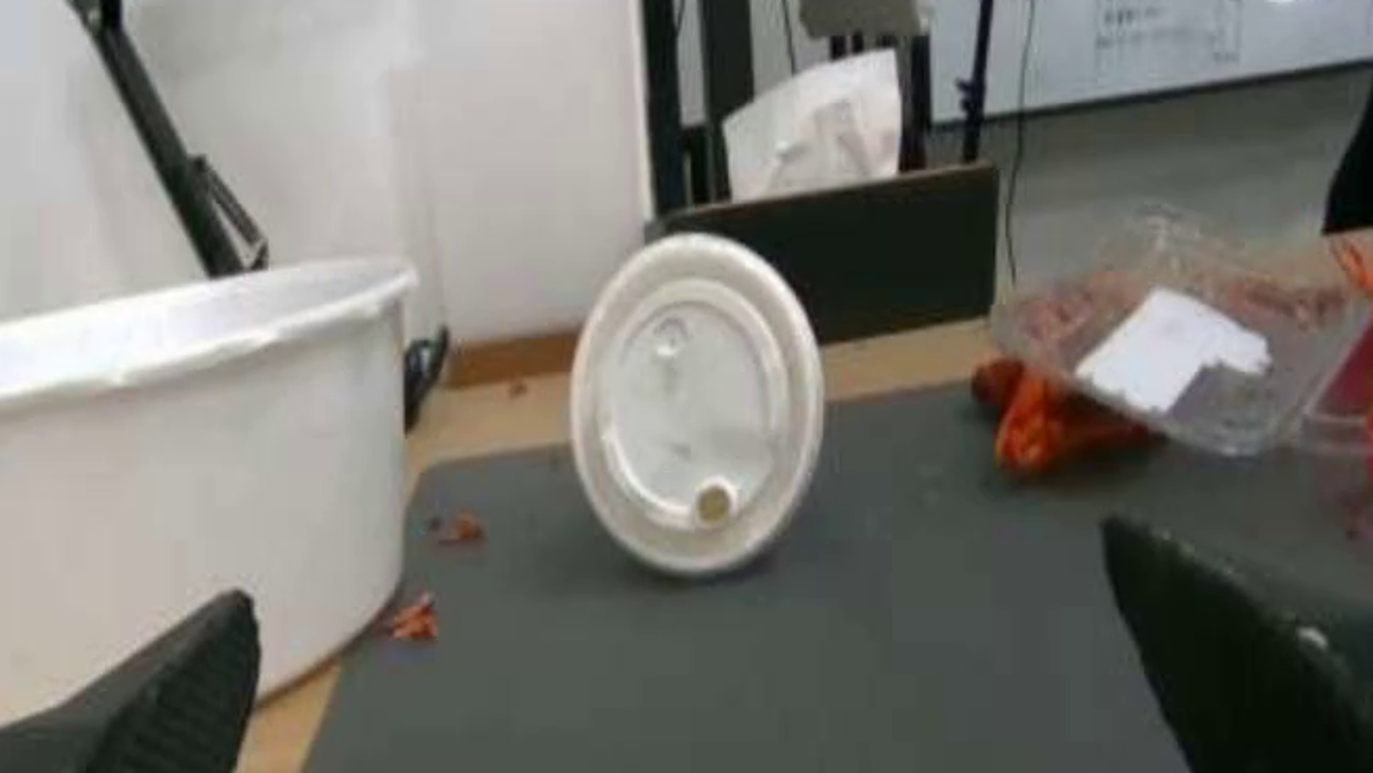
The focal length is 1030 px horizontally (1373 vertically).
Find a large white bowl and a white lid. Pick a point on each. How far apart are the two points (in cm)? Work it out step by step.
Large white bowl: at (5, 503), depth ≈ 27.0 cm
White lid: at (698, 402), depth ≈ 34.3 cm
Difference in the image plane ≈ 19.4 cm
Depth difference = 34.3 - 27.0 = 7.3 cm
Straight-line distance = √(difference in the image plane² + depth difference²) = √(19.4² + 7.3²) = 20.7 cm
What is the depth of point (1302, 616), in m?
0.091
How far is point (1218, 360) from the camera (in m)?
0.406
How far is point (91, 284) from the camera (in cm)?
75.4
